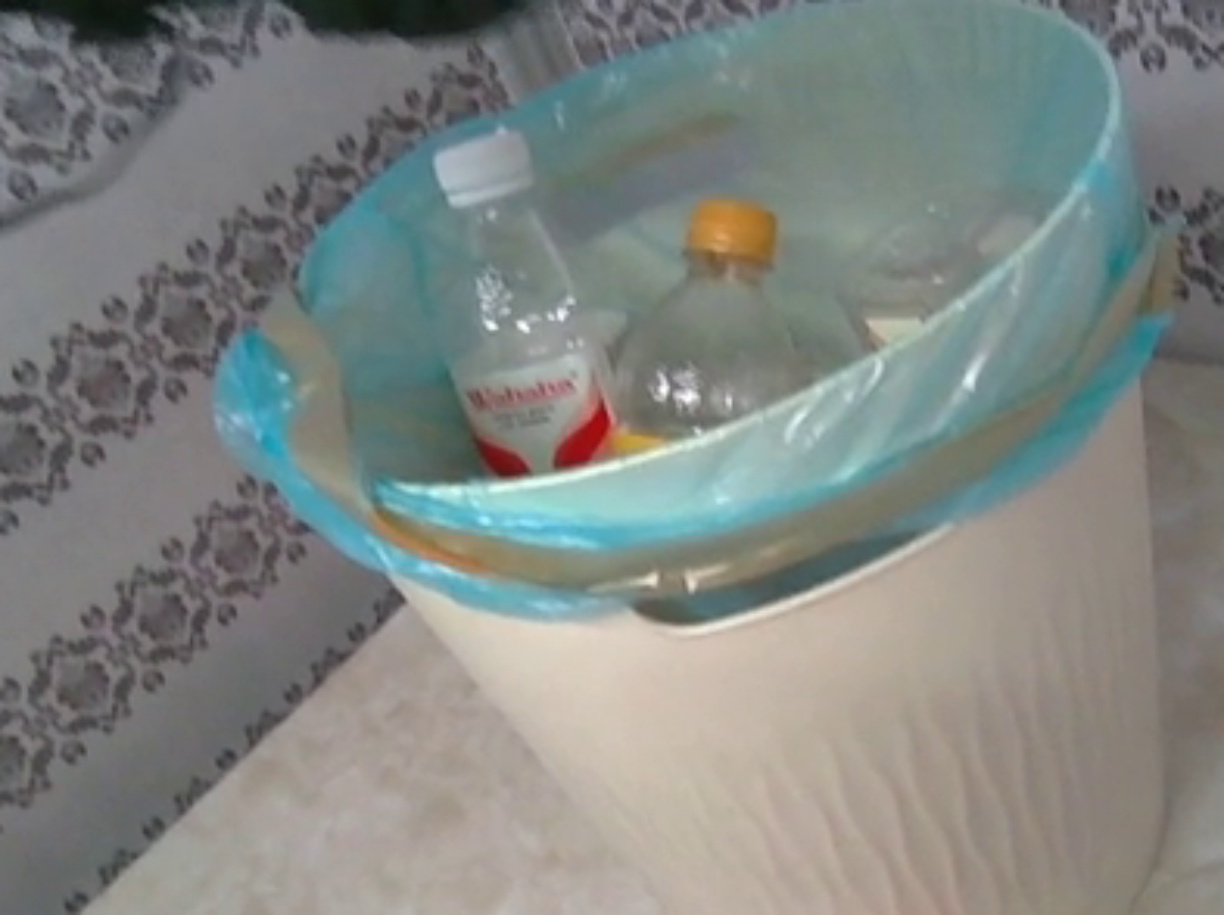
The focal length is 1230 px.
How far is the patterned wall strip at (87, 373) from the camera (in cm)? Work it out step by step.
True span ≈ 6.7 cm
Edges: (60, 337), (134, 436)
Span in the image = √((134 − 60)² + (436 − 337)²) = 124 px
Depth = focal length × true span / span in the image = 1230 × 6.7 / 124 = 66.5 cm
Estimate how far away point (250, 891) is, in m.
0.644
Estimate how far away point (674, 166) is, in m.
0.482
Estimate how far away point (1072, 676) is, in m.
0.355
